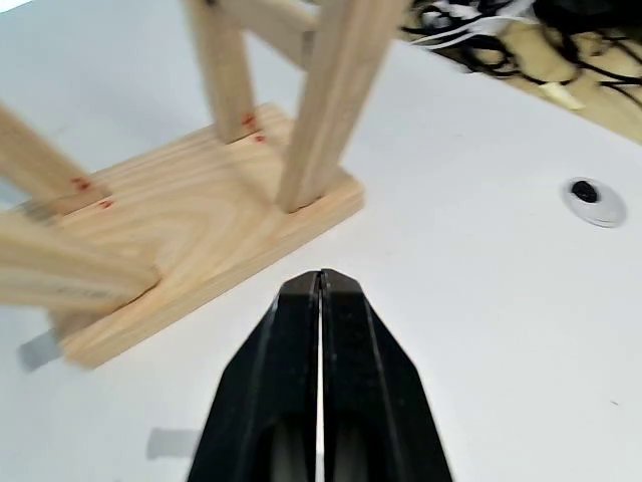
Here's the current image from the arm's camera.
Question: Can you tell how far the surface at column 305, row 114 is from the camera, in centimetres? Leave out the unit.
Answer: 16.4

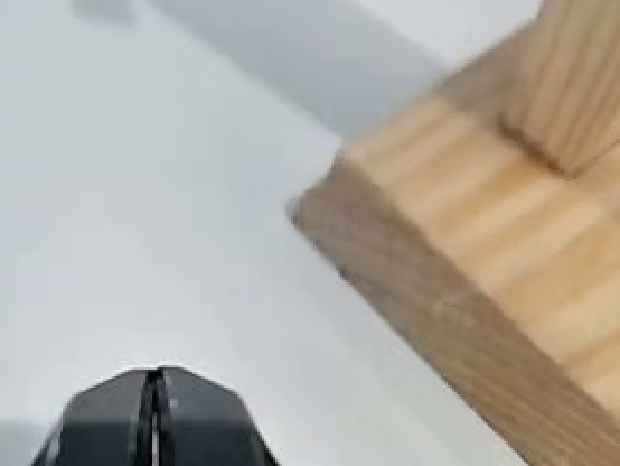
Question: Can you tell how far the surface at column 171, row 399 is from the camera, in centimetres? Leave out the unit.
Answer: 8.1

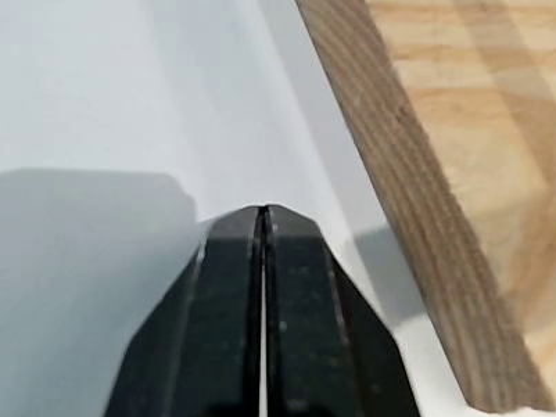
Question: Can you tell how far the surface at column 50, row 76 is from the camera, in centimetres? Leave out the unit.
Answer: 10.2

